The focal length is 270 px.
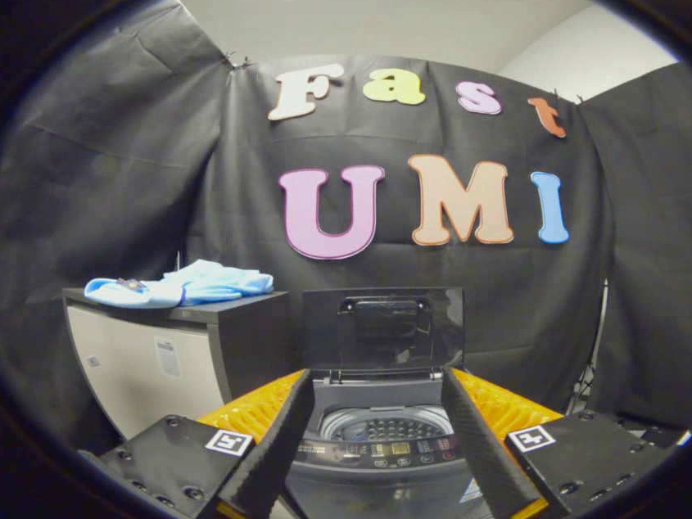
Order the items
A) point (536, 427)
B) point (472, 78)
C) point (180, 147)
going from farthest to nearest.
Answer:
point (472, 78) > point (180, 147) > point (536, 427)

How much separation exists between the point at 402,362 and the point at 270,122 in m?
0.93

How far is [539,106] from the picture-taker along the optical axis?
0.74 metres

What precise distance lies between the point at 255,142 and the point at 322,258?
1.689ft

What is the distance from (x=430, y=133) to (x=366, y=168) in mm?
259

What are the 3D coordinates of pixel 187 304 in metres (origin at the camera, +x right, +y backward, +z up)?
(-0.194, -0.279, -0.058)

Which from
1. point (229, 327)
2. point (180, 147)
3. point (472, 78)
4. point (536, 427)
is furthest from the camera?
point (472, 78)

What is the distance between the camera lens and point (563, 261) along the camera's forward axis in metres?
0.68

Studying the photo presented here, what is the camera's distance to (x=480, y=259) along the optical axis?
699 millimetres

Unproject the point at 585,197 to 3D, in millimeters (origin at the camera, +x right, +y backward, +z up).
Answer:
(886, -684, 287)

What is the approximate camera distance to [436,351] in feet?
1.69

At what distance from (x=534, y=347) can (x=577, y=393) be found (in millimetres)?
573

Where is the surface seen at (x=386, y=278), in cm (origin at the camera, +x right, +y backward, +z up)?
(11.0, -72.0, -6.0)

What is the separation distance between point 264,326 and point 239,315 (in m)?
0.09

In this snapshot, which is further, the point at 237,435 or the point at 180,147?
the point at 180,147

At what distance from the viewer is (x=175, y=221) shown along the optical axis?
67.7 cm

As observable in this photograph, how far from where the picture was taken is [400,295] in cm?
53.2

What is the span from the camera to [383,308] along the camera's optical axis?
20.83 inches

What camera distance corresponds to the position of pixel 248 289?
1.449 feet

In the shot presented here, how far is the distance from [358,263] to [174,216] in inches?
22.45

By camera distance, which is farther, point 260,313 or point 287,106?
point 287,106

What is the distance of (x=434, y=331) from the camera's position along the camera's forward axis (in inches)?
20.46

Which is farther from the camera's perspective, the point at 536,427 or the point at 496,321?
the point at 496,321
